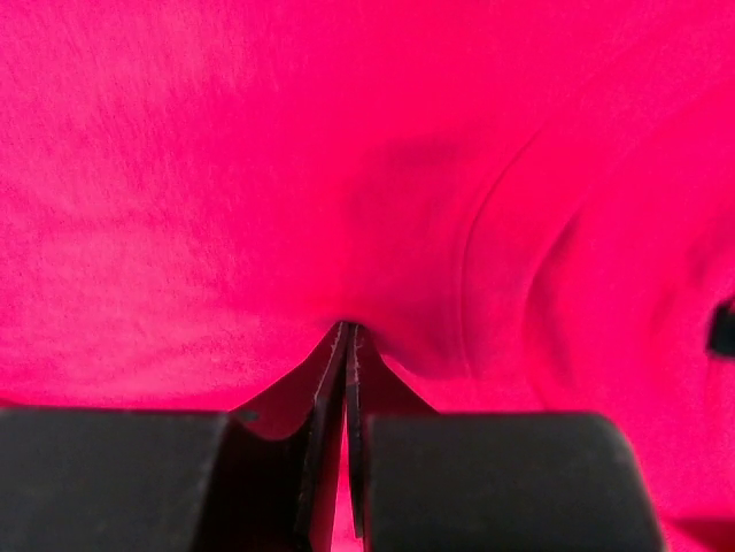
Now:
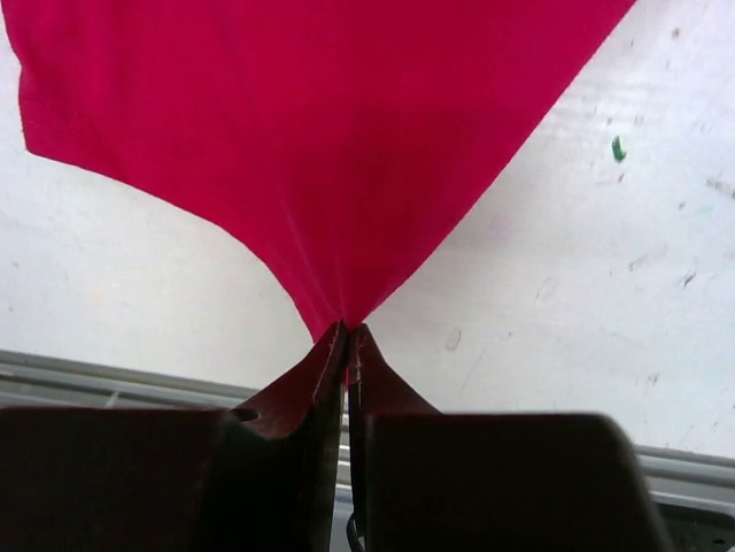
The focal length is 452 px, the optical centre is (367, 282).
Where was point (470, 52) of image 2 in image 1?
out of view
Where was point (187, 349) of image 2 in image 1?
out of view
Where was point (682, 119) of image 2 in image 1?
out of view
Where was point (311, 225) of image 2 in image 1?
out of view
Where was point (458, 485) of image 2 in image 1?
on the gripper
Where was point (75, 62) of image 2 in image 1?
out of view
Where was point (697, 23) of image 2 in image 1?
out of view
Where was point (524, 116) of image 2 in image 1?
out of view
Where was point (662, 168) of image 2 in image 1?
out of view
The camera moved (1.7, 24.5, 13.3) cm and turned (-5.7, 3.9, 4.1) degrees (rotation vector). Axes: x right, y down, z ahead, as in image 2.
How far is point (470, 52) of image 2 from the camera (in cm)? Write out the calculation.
In image 1: out of view, so can't triangulate
Estimated depth: about 13.2 cm
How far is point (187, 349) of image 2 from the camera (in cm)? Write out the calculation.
In image 1: out of view, so can't triangulate
Estimated depth: about 24.2 cm
